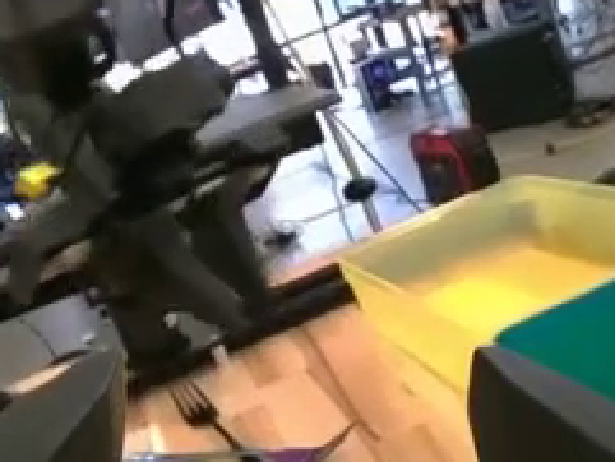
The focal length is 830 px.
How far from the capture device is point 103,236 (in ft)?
1.364

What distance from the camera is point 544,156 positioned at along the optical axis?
13.080 ft

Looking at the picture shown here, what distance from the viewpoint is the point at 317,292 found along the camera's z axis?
0.801 meters

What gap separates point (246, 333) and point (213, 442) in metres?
0.179

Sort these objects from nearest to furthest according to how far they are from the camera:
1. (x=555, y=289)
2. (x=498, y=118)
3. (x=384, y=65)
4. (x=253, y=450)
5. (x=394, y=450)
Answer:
(x=394, y=450) < (x=253, y=450) < (x=555, y=289) < (x=498, y=118) < (x=384, y=65)

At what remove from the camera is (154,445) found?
0.624m

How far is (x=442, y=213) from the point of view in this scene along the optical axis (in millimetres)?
737

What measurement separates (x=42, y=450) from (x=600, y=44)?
513.8 centimetres

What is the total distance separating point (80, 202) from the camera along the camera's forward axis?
42.2 cm

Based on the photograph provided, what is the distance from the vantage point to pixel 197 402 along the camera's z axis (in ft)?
2.204

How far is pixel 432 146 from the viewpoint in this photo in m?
3.529

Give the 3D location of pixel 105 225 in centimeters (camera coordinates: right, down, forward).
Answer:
(-10.4, -0.3, 41.5)

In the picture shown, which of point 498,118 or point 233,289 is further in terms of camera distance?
point 498,118

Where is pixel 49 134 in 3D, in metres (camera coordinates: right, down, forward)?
(-0.142, -0.053, 0.444)

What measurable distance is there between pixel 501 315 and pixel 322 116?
70.3cm

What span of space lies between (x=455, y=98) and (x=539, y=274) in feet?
14.500

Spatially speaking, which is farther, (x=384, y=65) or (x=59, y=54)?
(x=384, y=65)

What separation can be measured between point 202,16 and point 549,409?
42.55 inches

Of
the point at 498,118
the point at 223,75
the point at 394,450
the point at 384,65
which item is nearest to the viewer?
the point at 223,75

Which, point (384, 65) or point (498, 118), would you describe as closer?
point (498, 118)

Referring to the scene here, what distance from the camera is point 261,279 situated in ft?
1.479

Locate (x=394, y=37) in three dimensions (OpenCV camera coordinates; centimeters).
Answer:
(51.5, -118.2, 512.1)

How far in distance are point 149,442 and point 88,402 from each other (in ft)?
1.890
